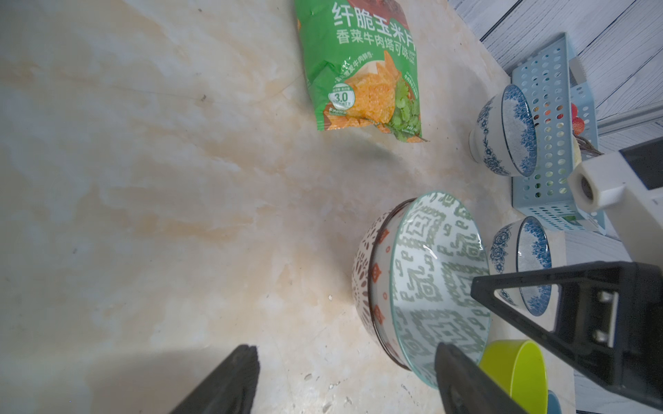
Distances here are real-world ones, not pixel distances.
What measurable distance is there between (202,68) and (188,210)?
8.6cm

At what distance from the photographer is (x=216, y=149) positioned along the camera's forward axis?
149 millimetres

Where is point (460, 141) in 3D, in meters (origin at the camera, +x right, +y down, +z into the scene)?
(0.174, -0.098, 0.328)

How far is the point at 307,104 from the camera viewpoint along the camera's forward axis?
0.626ft

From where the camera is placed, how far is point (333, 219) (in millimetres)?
195

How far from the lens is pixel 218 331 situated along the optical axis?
0.463 feet

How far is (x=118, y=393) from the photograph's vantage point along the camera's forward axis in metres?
0.114

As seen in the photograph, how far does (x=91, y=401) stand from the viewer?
0.358 feet

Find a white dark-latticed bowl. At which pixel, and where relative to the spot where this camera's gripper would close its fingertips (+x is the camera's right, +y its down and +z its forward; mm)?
(366,273), offset (18, -18, 44)

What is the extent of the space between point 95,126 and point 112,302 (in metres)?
0.084

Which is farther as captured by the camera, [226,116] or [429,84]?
[429,84]

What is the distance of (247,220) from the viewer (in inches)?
6.15

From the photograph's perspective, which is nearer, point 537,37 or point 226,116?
point 226,116

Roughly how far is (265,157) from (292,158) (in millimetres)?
21

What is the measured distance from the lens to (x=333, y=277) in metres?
0.190

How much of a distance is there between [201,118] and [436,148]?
25.7 centimetres

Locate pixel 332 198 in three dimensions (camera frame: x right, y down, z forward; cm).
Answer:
(-0.4, -1.4, 19.6)

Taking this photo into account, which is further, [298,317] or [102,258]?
[298,317]
